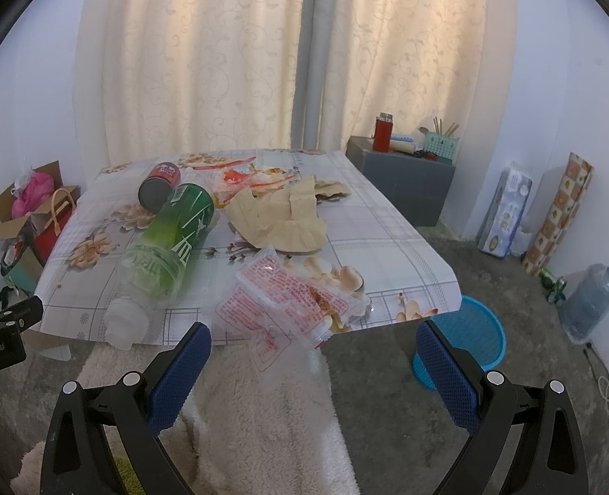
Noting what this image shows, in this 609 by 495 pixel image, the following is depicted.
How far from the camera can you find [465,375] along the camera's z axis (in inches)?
2.45

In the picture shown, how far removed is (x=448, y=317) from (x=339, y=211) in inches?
20.27

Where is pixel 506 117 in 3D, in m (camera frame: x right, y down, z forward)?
(0.985, -0.661, 0.826)

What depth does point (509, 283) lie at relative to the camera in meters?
0.97

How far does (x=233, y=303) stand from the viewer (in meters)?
0.21

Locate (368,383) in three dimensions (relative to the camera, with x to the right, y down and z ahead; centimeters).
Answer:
(16.8, 36.3, 59.3)

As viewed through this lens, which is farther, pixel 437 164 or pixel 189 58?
pixel 437 164

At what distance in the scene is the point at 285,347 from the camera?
0.605ft

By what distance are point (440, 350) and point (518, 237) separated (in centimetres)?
156.1

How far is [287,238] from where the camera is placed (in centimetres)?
29.7

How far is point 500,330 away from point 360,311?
0.55 m

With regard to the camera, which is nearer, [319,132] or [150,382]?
[150,382]

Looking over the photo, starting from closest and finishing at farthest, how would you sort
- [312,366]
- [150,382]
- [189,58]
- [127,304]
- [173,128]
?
[150,382], [127,304], [312,366], [189,58], [173,128]

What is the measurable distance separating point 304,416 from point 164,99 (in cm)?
130.8

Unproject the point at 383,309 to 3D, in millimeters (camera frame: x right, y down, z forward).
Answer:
(84, 65, 255)

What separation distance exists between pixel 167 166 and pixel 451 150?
4.207 ft

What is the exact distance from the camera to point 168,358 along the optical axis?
77 millimetres

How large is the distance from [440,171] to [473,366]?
4.260 ft

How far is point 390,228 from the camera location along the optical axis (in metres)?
0.38

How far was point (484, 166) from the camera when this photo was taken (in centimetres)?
103.0

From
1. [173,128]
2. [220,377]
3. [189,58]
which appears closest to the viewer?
[220,377]

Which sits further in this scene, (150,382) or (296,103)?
(296,103)

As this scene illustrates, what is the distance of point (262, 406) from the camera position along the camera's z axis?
17.4 cm
